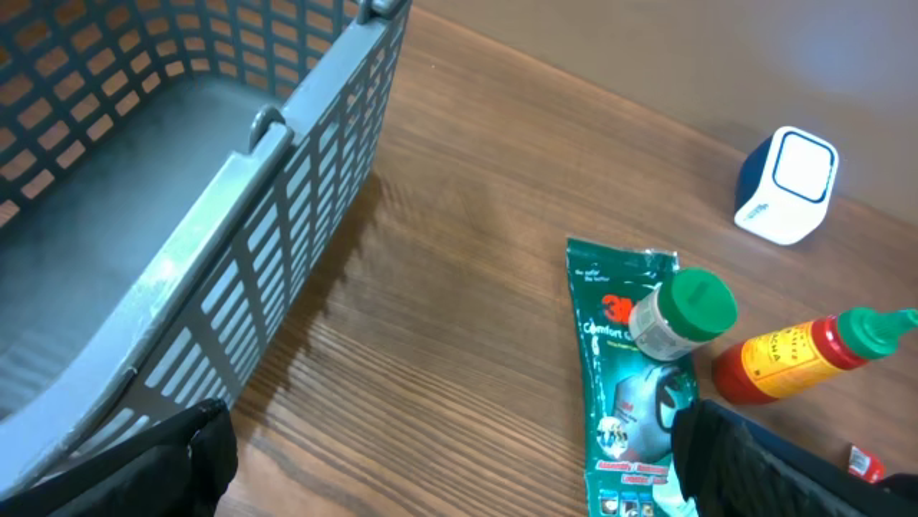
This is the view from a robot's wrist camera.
the bottle at (779,364) left/right from fingers:
Right 0.29m
distance from camera to the bottle at (779,364):
0.42m
forward reach from the fingertips to the packet at (639,388):
0.28m
the packet at (639,388) left/right of gripper:
Right
